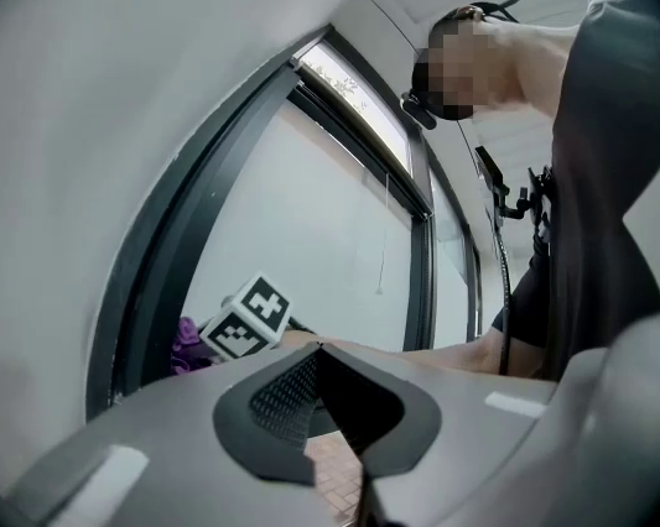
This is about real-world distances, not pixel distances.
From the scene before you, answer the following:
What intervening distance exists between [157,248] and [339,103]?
1.997ft

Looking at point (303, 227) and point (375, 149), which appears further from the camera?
point (375, 149)

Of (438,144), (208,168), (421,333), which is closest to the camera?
(208,168)

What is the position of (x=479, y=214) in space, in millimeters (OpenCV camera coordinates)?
(2259, -714, 2355)

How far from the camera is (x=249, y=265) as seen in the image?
1.156ft

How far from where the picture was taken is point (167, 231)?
210 millimetres

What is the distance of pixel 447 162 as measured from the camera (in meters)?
1.68

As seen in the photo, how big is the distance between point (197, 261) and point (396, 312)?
0.73 meters

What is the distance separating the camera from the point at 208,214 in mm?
247

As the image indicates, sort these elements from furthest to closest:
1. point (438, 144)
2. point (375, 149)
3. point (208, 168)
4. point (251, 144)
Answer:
1. point (438, 144)
2. point (375, 149)
3. point (251, 144)
4. point (208, 168)

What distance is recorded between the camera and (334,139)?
57.8 centimetres

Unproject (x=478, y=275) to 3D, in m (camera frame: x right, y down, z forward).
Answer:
(2.906, 0.249, 3.147)

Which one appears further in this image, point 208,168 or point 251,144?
point 251,144

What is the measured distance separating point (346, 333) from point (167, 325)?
442 millimetres

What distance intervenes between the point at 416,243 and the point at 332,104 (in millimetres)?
725

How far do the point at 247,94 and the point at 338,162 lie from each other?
1.187ft

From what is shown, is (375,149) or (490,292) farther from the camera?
(490,292)

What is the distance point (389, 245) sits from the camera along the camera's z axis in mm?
755

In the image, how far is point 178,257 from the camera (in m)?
0.21

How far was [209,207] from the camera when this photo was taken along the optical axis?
0.814ft

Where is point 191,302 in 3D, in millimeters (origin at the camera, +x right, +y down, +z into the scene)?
(-232, 68, 266)

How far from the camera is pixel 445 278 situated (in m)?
1.46

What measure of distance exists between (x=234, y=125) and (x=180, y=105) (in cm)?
10.9
